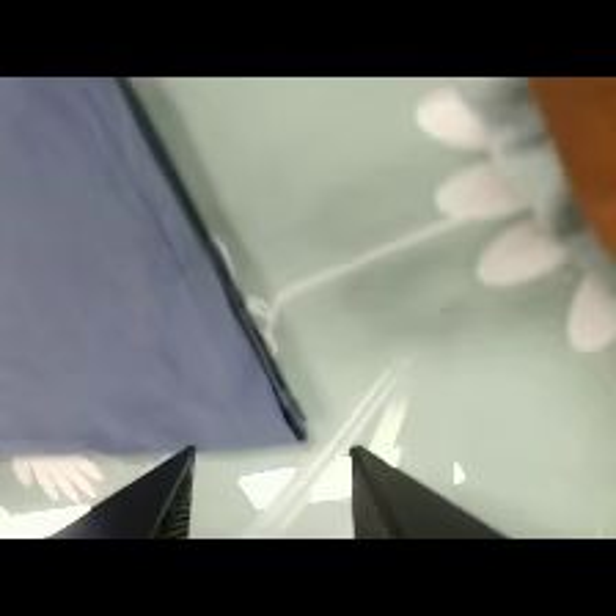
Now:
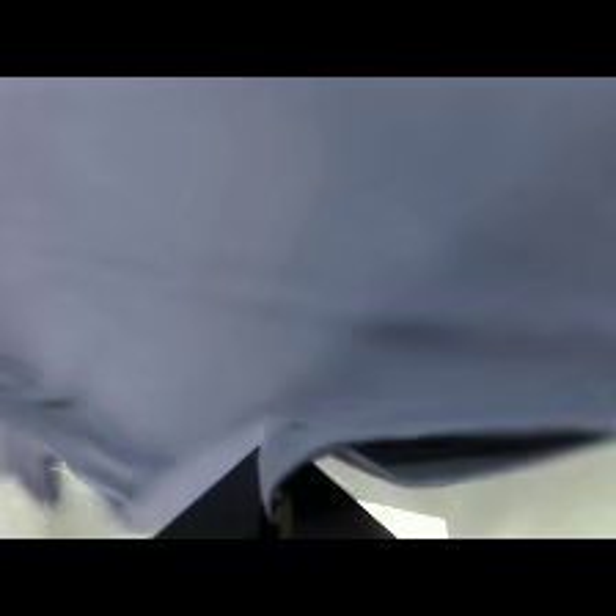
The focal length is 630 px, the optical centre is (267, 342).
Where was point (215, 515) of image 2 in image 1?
on the gripper
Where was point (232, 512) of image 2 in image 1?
on the gripper
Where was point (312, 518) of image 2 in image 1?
on the gripper
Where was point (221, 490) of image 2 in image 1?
on the gripper
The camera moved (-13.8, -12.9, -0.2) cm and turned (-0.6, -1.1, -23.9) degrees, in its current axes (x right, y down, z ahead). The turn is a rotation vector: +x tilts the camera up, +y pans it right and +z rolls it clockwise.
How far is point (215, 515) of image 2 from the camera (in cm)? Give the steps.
Same point in image 1: it moves with the camera, so can't triangulate
Depth by eye ≈ 13.9 cm
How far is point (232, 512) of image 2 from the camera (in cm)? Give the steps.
Same point in image 1: it moves with the camera, so can't triangulate
Depth by eye ≈ 14.1 cm
